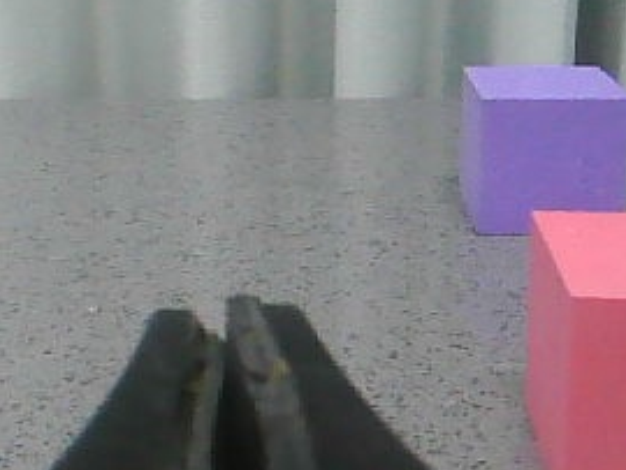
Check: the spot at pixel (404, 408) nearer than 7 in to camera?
Nope
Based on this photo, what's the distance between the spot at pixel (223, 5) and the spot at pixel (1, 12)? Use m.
0.140 m
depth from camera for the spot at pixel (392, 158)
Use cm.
Around 59.4 cm.
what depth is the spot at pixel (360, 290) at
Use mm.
Roughly 437 mm.
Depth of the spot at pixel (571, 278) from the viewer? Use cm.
Estimated at 29.6 cm.
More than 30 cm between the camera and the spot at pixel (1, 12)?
Yep
